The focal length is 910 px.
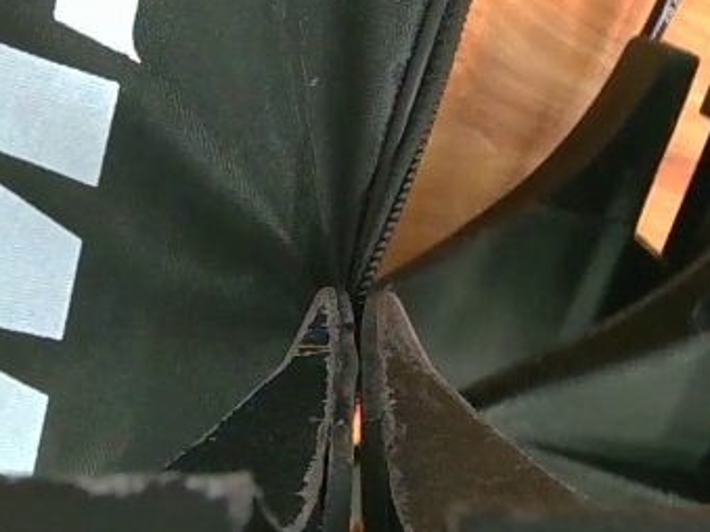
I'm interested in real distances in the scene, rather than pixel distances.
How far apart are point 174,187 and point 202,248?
15 mm

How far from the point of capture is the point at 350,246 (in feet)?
0.488

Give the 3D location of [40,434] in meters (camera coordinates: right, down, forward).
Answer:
(-0.068, 0.036, 0.200)

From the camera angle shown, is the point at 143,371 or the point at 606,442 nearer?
the point at 606,442

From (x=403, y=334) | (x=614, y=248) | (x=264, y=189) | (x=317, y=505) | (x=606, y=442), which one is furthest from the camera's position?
(x=614, y=248)

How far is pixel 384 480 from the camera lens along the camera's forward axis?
0.253 feet

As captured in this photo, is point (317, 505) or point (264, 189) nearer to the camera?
point (317, 505)

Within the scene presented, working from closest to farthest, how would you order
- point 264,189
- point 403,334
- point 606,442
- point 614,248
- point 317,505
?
point 317,505 < point 403,334 < point 606,442 < point 264,189 < point 614,248

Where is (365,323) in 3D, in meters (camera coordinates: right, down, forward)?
(0.001, 0.008, 0.128)

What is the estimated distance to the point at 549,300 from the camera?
226 mm

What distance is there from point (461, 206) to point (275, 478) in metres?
0.193

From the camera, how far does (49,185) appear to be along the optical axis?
0.609 ft

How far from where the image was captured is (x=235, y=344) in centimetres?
20.8

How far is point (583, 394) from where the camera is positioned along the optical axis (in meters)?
0.169

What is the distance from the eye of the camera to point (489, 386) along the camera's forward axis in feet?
0.575

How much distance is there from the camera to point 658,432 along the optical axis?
6.92 inches

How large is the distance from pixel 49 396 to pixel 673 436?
0.130 m

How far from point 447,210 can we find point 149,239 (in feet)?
0.314

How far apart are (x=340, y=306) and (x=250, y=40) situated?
0.260ft

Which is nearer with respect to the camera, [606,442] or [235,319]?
[606,442]

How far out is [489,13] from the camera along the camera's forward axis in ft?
0.811

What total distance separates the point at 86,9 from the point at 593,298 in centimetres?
13.8

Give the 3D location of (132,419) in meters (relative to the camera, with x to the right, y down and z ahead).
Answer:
(-0.050, 0.035, 0.208)
